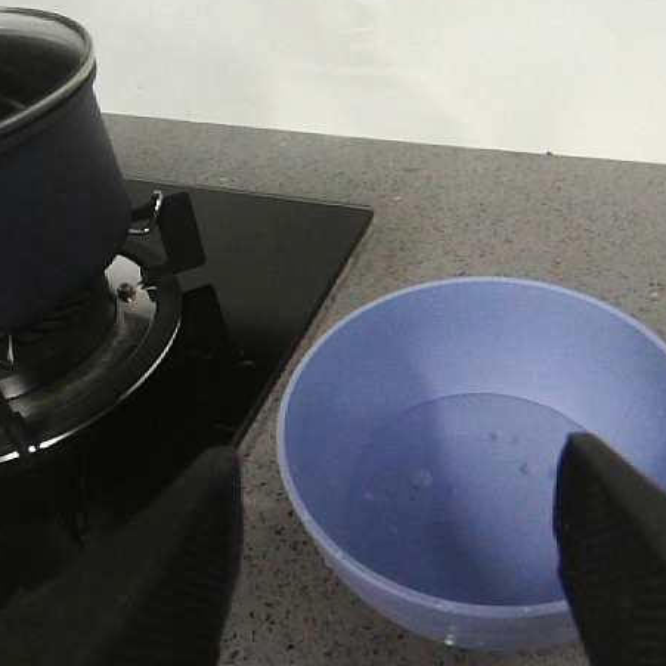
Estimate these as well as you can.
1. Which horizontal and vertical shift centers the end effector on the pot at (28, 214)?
5.7 in to the left, then 0.0 in up.
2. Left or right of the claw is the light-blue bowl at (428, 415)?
Right.
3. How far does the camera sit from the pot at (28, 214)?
11.2 in.
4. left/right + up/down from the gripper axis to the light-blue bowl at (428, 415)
0.5 in to the right, then 3.6 in down.
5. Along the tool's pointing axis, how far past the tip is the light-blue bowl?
7.2 in.
